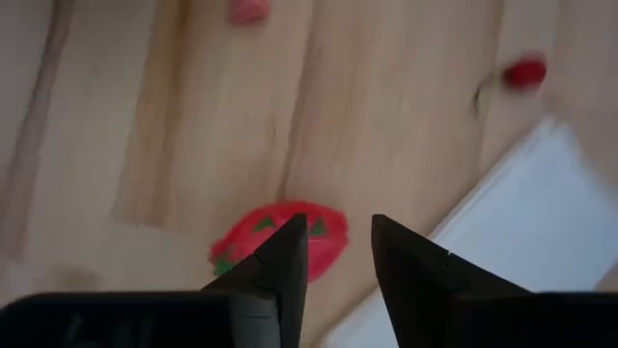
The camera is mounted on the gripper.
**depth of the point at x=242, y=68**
approx. 20.1 centimetres

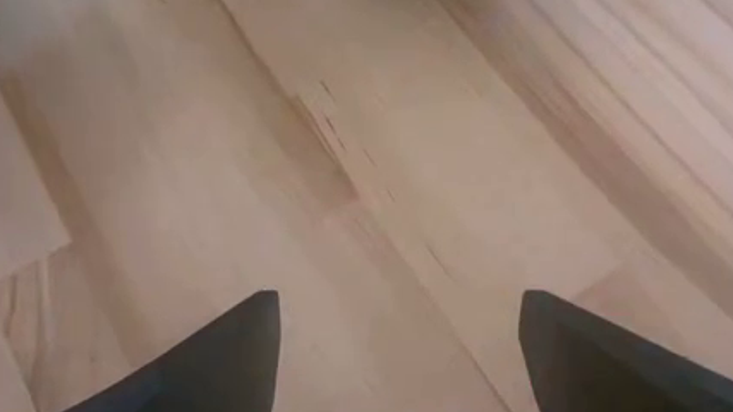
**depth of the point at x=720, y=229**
approx. 29.8 centimetres

